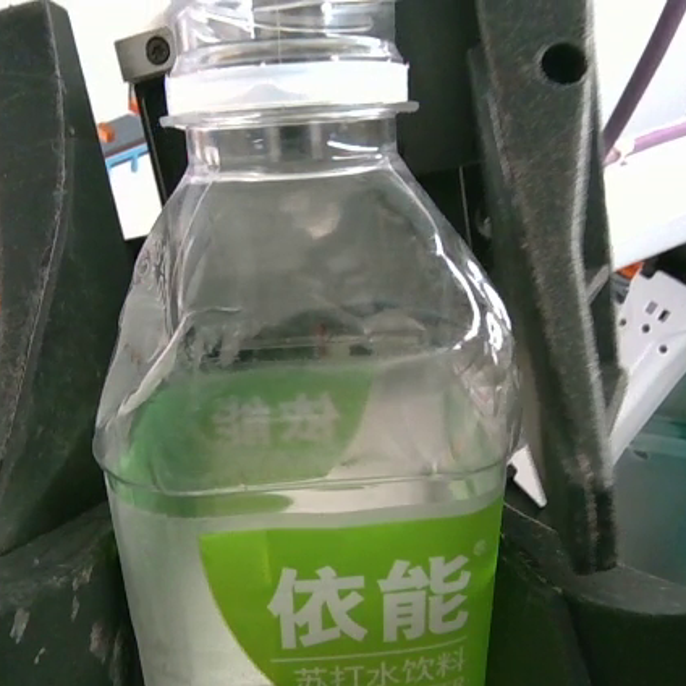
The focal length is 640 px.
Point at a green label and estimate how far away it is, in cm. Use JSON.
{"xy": [364, 618], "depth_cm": 8.1}
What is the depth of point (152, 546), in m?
0.081
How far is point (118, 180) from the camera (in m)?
0.698
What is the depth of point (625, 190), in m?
0.301
